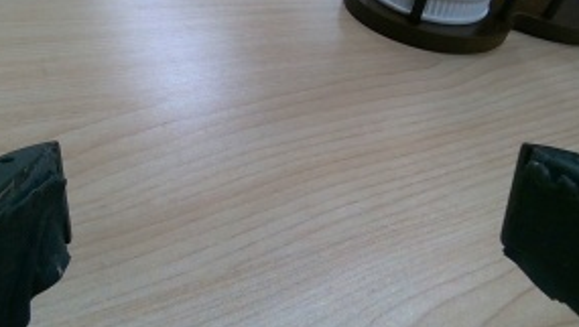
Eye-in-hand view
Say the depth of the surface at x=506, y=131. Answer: roughly 22.0 cm
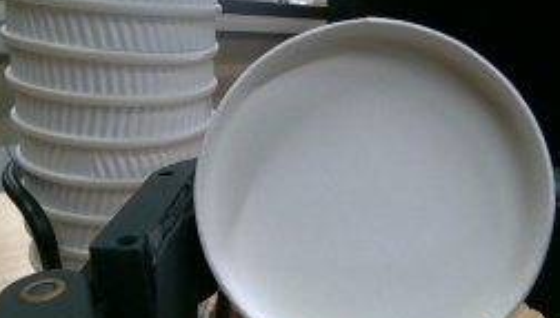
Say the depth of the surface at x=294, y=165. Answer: roughly 8.4 cm
